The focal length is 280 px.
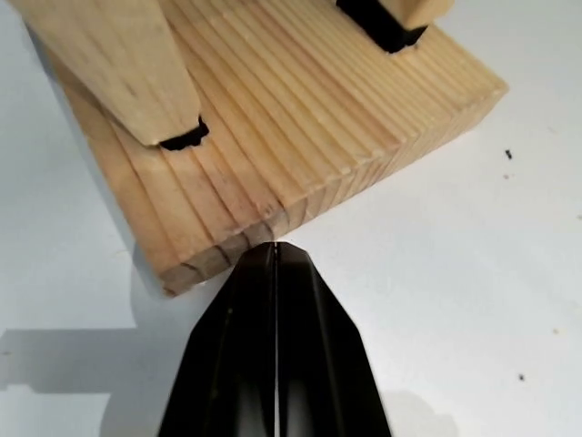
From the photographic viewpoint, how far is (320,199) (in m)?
0.11

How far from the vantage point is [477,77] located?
133 millimetres

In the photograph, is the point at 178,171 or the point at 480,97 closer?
the point at 178,171

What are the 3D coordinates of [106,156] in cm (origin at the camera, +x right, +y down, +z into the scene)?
(-6.3, -2.8, 10.0)

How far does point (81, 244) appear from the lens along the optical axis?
0.11 meters

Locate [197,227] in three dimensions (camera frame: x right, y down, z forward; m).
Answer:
(-0.028, -0.002, 0.091)

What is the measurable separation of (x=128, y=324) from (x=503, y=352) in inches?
5.57

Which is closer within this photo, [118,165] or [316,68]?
[118,165]

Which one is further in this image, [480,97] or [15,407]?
[480,97]

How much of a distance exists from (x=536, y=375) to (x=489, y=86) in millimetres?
127

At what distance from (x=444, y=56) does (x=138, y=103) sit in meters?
0.14

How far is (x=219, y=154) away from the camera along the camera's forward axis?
10.3cm

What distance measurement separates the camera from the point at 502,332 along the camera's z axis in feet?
0.36

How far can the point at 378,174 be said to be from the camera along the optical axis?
0.12 metres

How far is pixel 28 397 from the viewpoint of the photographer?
8.7 cm

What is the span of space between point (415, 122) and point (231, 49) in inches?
3.46

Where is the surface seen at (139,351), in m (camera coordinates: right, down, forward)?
(-0.049, 0.040, 0.096)

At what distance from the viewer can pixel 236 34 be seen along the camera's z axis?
0.13m

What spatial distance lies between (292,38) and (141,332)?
0.14 meters

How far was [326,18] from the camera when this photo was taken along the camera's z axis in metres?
0.14

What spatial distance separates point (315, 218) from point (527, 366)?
0.10 m
